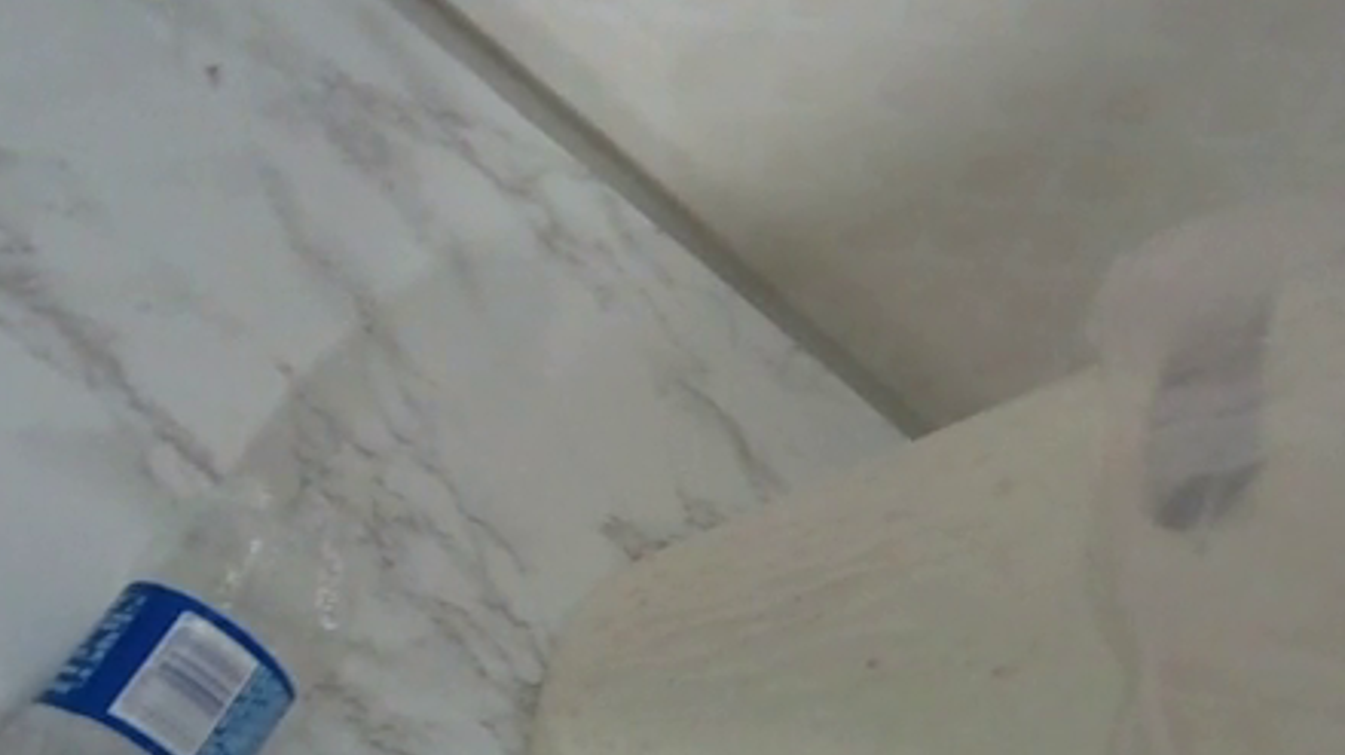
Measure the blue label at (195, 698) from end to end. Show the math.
Real size: about 5.4 cm
Edges: (92, 632), (264, 742)
Size in pixels = sqrt((264 - 92)^2 + (742 - 632)^2) = 204 px
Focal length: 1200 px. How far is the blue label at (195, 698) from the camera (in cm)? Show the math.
Distance = focal length * real size / size in pixels = 1200 * 5.4 / 204 = 31.8 cm
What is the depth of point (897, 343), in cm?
68.9
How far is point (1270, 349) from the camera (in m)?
0.27
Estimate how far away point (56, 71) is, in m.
0.39
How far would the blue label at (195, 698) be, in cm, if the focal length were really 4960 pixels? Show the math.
Distance = focal length * real size / size in pixels = 4960 * 5.4 / 204 = 131.3 cm
